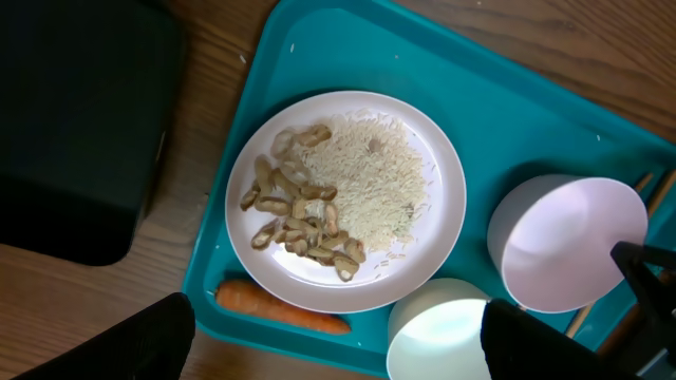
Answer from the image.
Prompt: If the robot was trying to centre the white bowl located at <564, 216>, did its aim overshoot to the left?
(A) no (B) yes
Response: B

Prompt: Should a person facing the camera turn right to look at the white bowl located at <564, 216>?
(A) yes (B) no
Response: B

